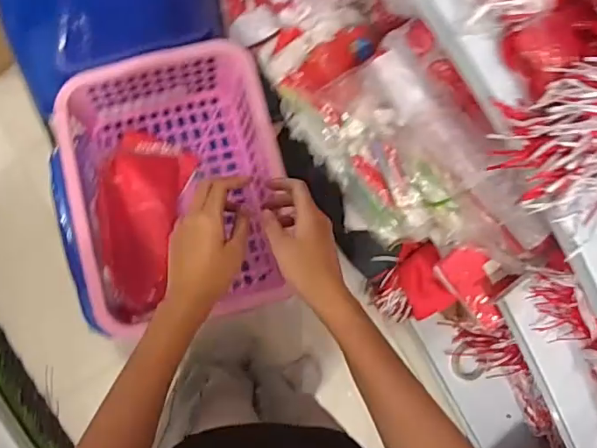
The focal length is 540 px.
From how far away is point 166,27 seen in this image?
805 mm

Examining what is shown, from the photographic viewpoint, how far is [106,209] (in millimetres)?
806

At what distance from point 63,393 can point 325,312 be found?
1067 millimetres

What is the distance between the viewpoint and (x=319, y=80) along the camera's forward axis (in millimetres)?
1088

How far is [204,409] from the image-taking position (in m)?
0.843

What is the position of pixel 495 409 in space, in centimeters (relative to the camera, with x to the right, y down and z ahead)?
(53.3, 49.5, 132.5)

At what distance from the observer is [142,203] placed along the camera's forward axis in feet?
2.766

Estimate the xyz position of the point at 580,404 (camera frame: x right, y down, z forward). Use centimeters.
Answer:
(59.9, 37.5, 98.2)

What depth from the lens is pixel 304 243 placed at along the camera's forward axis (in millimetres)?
503

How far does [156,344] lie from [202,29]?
1.800ft

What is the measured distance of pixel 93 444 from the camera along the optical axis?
401 mm

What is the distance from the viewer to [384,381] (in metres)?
0.449

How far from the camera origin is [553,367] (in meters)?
0.971

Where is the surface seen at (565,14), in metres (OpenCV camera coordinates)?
(0.325, -0.259, 0.566)
